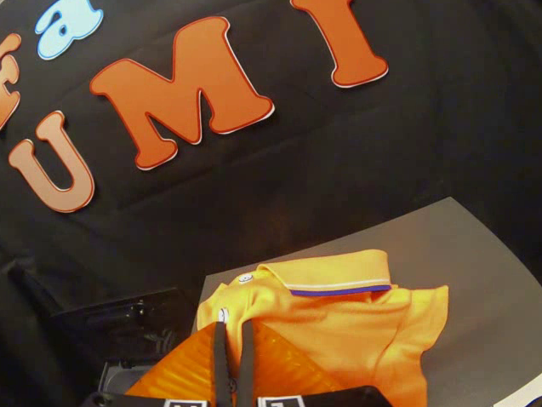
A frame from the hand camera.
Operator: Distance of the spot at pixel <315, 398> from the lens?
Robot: 6.4cm
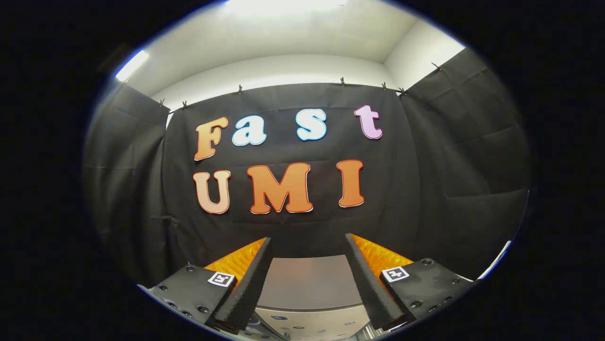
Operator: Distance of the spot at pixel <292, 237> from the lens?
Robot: 84.2cm
